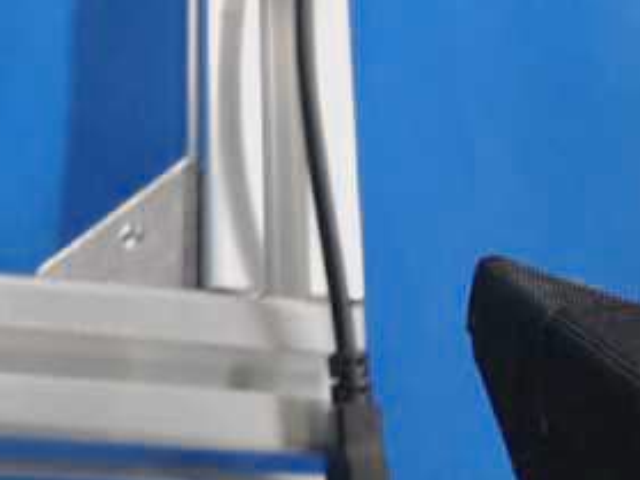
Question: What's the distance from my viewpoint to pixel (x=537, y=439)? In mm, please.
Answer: 137

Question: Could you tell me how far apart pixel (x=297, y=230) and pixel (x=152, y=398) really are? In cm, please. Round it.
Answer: 5

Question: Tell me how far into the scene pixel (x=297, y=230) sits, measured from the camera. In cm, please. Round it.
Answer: 27

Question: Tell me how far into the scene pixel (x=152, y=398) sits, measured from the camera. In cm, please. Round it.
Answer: 25

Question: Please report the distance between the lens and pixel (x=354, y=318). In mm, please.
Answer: 261

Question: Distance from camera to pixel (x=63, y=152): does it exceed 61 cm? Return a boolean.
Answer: False

